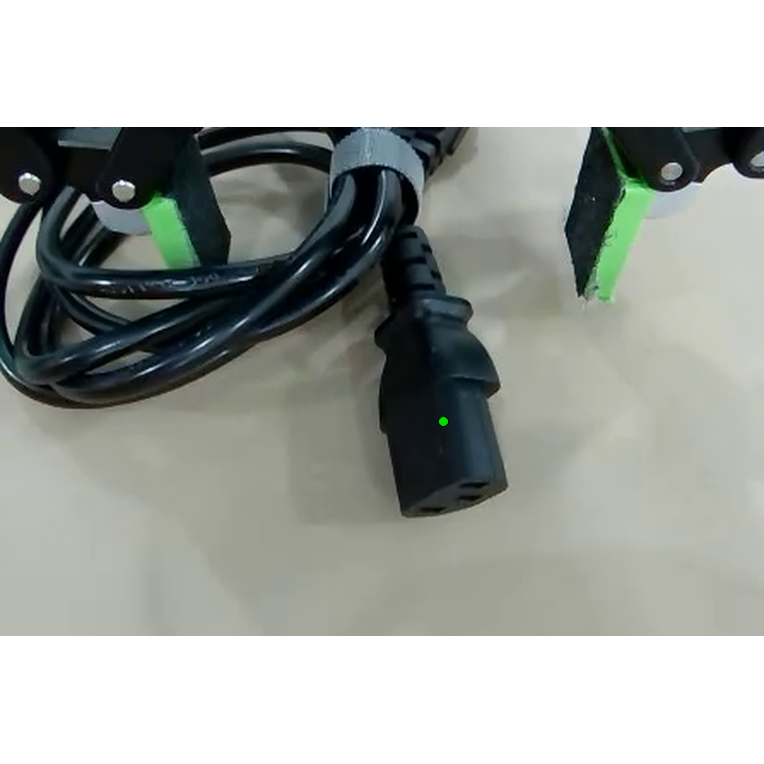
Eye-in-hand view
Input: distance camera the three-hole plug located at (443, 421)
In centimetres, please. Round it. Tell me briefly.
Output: 11cm, roughly.
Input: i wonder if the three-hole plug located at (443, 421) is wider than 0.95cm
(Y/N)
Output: Y
